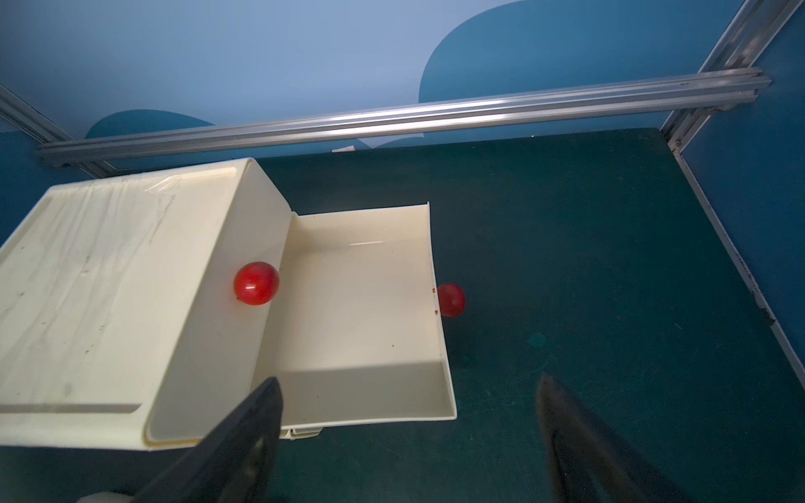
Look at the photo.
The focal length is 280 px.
### Is the cream drawer @ x=362, y=314 within 0.1 meters of the gripper's fingertips by straight-line distance?
Options: No | Yes
No

### in the photo, which way should the gripper shift sideways to get in line with the red knob @ x=256, y=283?
Options: right | left
left

